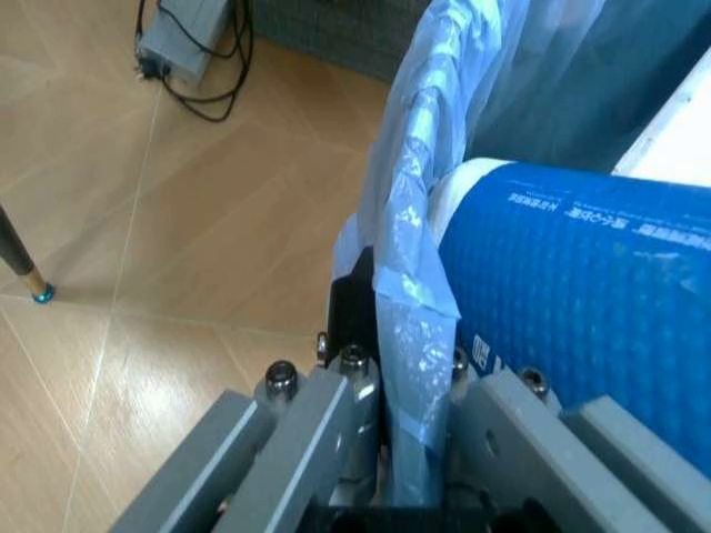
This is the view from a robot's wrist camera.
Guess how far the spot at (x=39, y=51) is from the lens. 85 centimeters
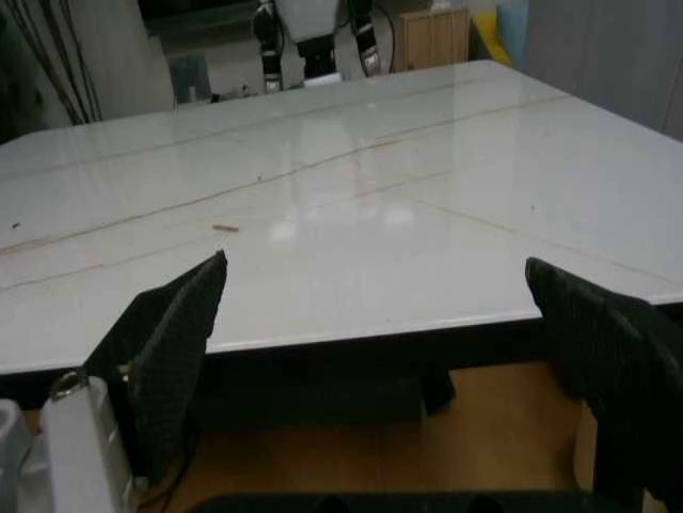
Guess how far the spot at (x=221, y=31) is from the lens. 245 centimeters
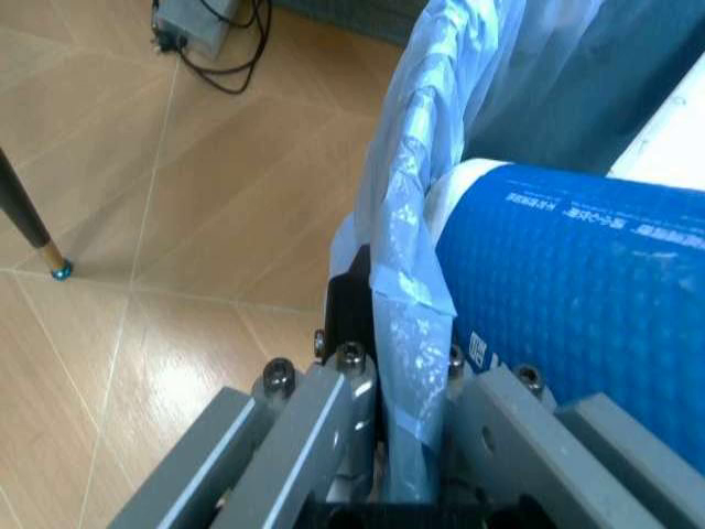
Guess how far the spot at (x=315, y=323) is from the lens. 79 centimeters
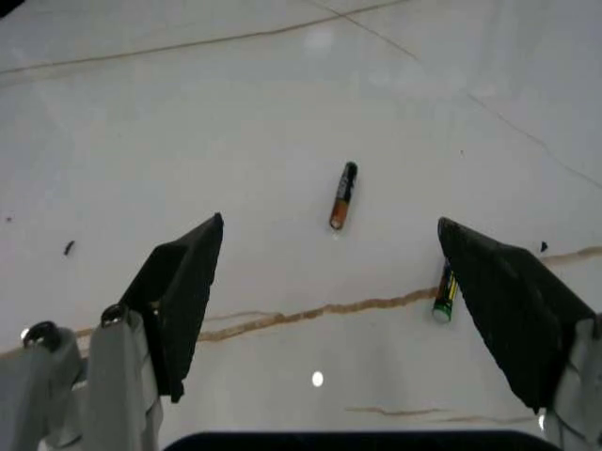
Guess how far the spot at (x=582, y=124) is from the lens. 23 centimeters
